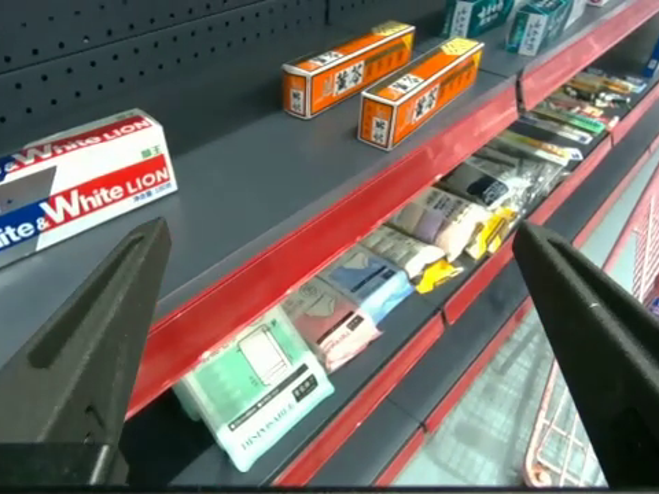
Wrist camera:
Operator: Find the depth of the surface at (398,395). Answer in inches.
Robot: ~43.6 in.
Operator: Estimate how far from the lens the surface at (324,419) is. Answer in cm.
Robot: ~65.2 cm.
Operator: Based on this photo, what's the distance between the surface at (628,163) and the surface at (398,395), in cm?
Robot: ~137.5 cm.
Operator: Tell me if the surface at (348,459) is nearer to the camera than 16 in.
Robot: Nope.
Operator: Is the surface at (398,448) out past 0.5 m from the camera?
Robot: Yep.
